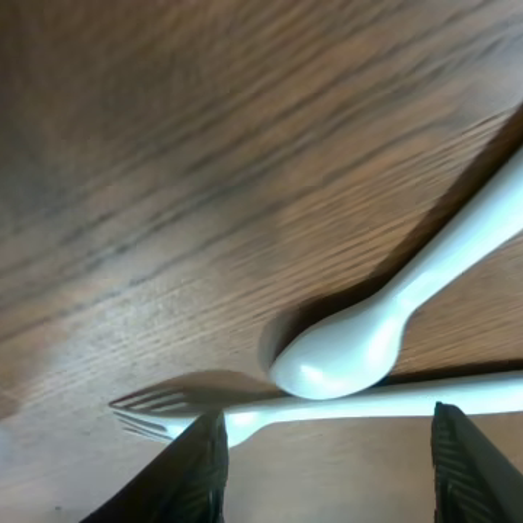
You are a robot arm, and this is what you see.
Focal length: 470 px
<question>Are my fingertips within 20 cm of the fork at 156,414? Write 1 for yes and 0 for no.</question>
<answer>1</answer>
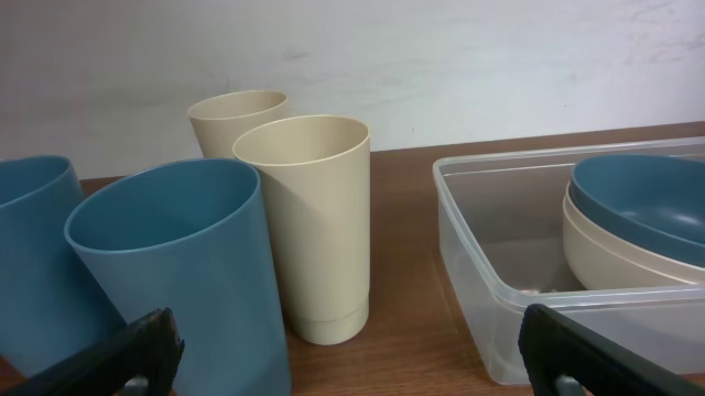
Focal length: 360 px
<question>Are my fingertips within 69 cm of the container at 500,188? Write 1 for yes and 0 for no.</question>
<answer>1</answer>
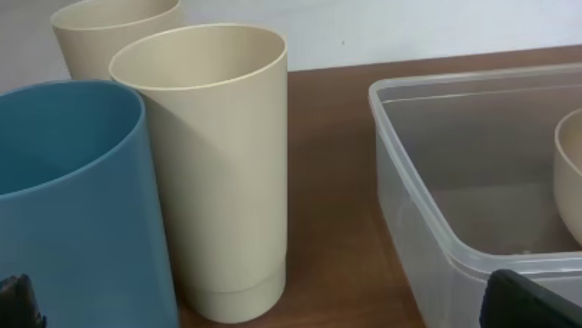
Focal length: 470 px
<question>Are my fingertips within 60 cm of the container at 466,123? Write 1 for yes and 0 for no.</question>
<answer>1</answer>
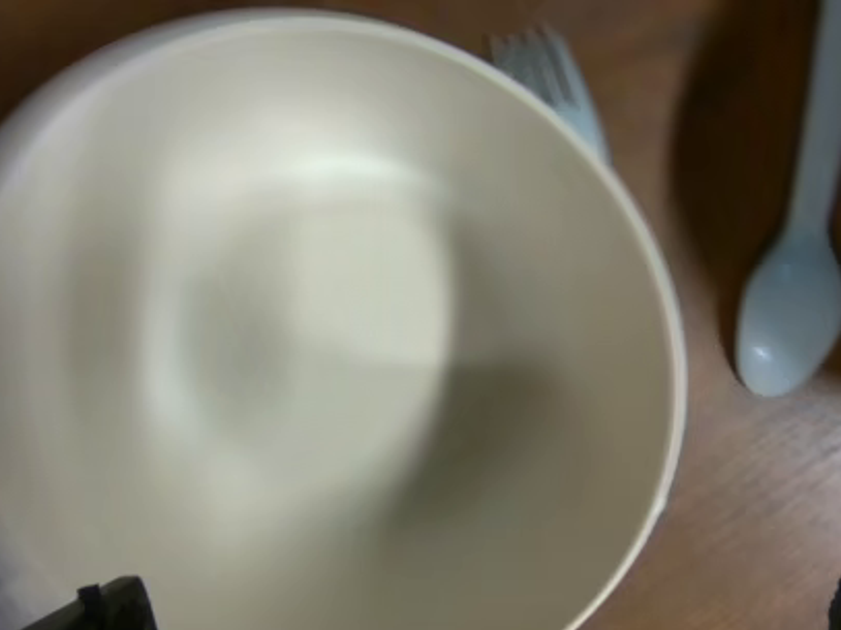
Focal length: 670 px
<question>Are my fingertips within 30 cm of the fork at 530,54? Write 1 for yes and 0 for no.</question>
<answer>1</answer>
